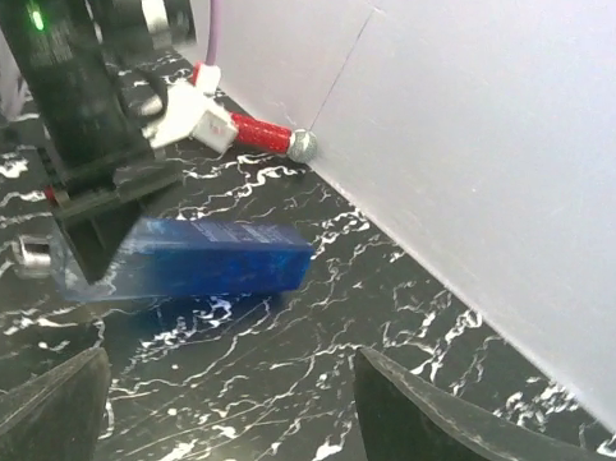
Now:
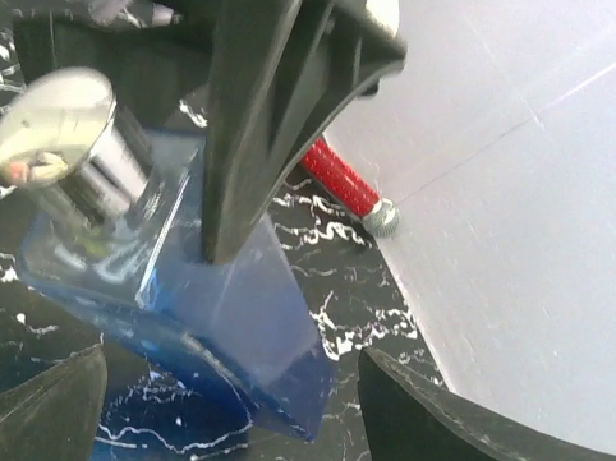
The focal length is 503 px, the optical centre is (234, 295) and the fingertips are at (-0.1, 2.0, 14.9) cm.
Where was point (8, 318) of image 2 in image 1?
[35, 349]
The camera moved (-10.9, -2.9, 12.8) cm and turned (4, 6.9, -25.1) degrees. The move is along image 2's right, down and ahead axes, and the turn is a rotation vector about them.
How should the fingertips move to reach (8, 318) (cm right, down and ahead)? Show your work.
Same point in image 1: (35, 349)
Lens distortion: small
With the camera's turn undone = (35, 349) rotated by (-4, -6.9, 25.1) degrees = (-50, 279)
Disparity in x = -50 - 8 = -58 px
Pixels from centre = -50 - 234 = -284 px
Depth = (focal length * move right - pixels from centre * move ahead) / disparity = (503 * (-10.9) - (-284) * 12.8) / (-58) = (-5482.7 - (-3635.2)) / (-58) = -1847.5 / (-58) = 31.9 cm
Right of the camera ~ -14.5 cm
Down from the camera ~ 1.5 cm
From the fingertips = (right, down, depth) - fingertips = (-14.5, 1.5, 31.9) - (-0.1, 2.0, 14.9) = (-14.4, -0.5, 17.0) cm
Would the fingertips close on that exact spot? no
